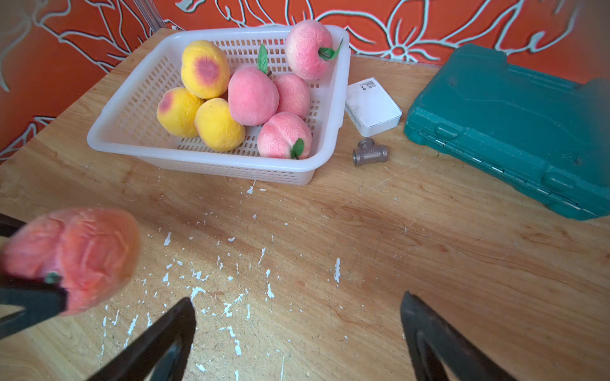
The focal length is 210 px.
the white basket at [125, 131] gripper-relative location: left: 10.9 in, then up: 0.3 in, then forward: 10.8 in
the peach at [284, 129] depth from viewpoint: 11.5 in
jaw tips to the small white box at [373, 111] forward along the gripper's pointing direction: 12.3 in
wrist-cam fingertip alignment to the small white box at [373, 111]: right: 4.9 in, then up: 1.2 in
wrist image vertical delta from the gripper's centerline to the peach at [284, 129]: up: 0.9 in
